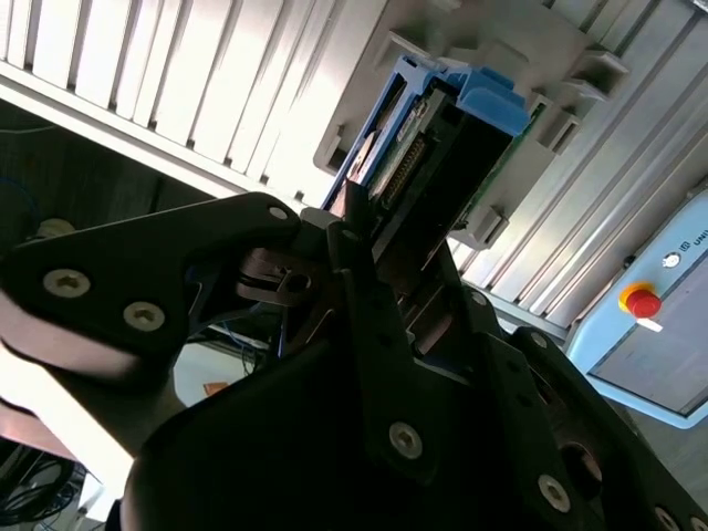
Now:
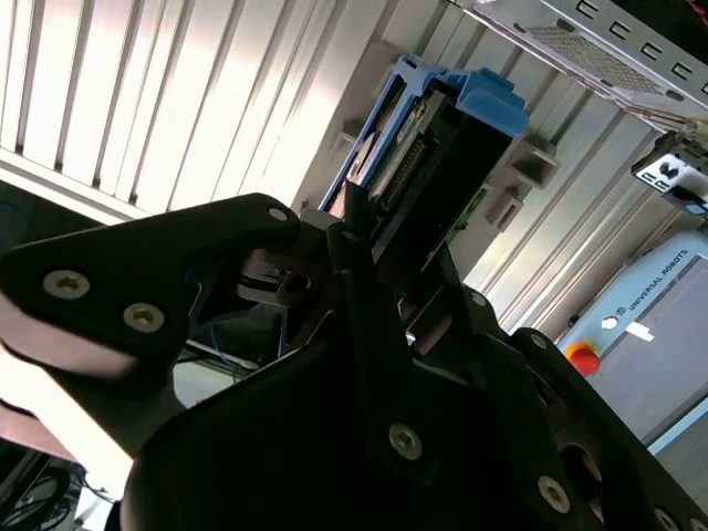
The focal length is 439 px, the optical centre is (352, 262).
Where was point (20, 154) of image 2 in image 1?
[29, 71]
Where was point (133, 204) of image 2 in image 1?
[152, 129]
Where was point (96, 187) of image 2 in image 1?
[112, 110]
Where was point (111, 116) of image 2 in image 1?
[130, 25]
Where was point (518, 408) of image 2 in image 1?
on the gripper
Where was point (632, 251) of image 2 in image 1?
[695, 183]
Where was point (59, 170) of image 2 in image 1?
[71, 91]
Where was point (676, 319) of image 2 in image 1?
out of view
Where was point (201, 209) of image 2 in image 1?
on the gripper
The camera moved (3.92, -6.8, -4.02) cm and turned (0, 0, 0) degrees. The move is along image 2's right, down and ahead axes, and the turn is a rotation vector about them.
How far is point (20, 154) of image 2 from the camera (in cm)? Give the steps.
Same point in image 1: (29, 71)
Lens distortion: small
Corrected for the turn = (29, 71) rotated by (0, 0, 0) degrees = (29, 71)
Disparity in y = 71 - 154 = -83 px
Pixels from centre = 71 - 262 = -191 px
Depth = (focal length * move down - pixels from centre * move ahead) / disparity = (439 * (-6.8) - (-191) * (-4.02)) / (-83) = (-2985.2 - 767.82) / (-83) = -3753.02 / (-83) = 45.2 cm
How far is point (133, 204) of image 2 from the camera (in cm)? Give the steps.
Same point in image 1: (152, 129)
Lens distortion: small
Corrected for the turn = (152, 129) rotated by (0, 0, 0) degrees = (152, 129)
Disparity in y = 129 - 204 = -75 px
Pixels from centre = 129 - 262 = -133 px
Depth = (focal length * move down - pixels from centre * move ahead) / disparity = (439 * (-6.8) - (-133) * (-4.02)) / (-75) = (-2985.2 - 534.66) / (-75) = -3519.86 / (-75) = 46.9 cm
